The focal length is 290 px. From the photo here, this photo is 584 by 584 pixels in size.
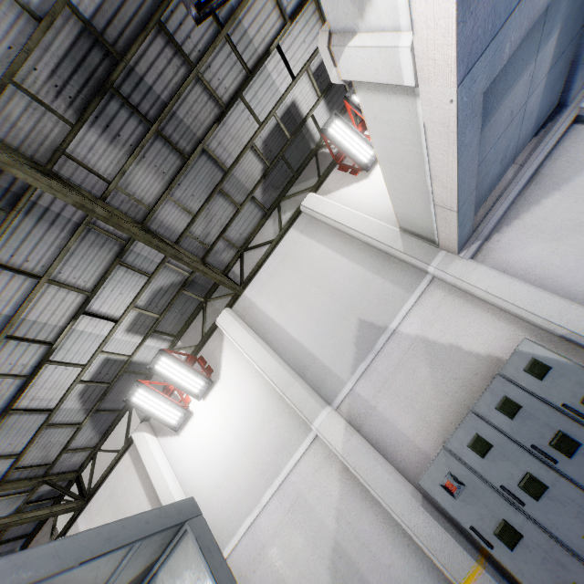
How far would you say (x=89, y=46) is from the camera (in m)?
4.77

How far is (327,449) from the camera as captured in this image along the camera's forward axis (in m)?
5.85

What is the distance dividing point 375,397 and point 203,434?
443cm

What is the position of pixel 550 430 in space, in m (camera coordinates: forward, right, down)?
(3.99, 3.54, 1.89)

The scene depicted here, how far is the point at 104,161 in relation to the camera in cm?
566

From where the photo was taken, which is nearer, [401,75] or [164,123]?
[401,75]

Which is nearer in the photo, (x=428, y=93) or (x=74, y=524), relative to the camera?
(x=428, y=93)

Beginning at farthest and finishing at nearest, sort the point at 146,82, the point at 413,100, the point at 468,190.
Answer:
the point at 146,82 > the point at 468,190 > the point at 413,100

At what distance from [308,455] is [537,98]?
24.9 ft

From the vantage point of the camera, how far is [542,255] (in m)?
5.25

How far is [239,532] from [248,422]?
2114 mm

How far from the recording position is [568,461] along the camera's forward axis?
150 inches

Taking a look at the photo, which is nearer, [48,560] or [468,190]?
[48,560]

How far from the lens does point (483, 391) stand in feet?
15.9

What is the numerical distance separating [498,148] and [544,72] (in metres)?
1.15

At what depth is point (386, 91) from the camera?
3.45 m

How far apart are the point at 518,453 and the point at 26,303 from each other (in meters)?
8.95

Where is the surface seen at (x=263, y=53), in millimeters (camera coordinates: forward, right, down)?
(6621, -652, -5411)

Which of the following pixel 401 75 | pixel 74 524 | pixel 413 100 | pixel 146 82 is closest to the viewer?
pixel 401 75

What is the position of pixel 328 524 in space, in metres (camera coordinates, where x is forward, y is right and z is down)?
(5.39, 0.68, 4.29)

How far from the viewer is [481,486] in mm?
4117

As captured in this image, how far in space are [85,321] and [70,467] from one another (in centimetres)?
528

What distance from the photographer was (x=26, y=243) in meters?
5.48
